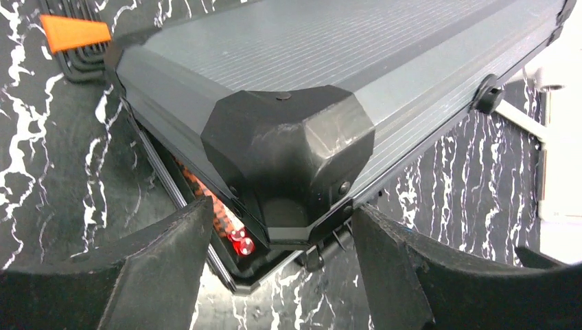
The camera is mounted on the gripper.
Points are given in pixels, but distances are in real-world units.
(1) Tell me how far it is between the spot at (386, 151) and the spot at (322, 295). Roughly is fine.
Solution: ~13 inches
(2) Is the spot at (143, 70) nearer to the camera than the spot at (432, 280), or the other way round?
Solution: The spot at (432, 280)
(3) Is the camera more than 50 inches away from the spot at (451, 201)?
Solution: No
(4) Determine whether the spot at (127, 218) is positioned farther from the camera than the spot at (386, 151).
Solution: Yes
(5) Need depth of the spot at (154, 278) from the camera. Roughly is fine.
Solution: ~3 inches
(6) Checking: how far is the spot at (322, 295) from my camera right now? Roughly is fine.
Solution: ~16 inches
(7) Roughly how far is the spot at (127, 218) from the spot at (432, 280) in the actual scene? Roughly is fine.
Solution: ~12 inches
